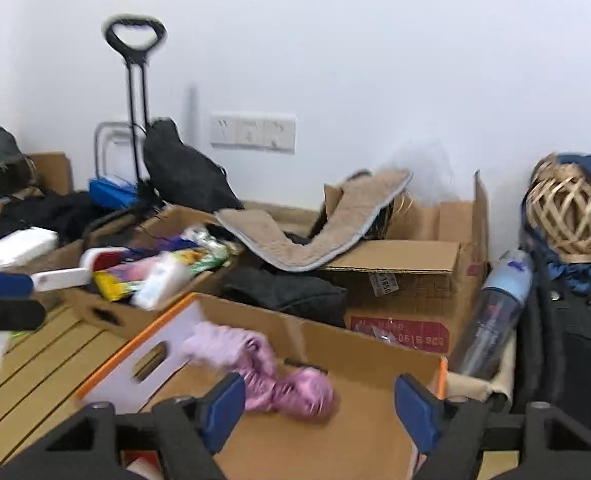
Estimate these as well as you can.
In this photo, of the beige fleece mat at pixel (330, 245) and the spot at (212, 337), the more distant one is the beige fleece mat at pixel (330, 245).
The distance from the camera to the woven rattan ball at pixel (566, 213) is 0.581 metres.
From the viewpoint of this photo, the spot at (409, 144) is 0.789 metres away.
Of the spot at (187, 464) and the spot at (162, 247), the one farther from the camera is the spot at (162, 247).
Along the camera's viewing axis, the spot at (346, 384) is 0.423 metres out.
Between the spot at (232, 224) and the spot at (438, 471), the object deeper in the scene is the spot at (232, 224).
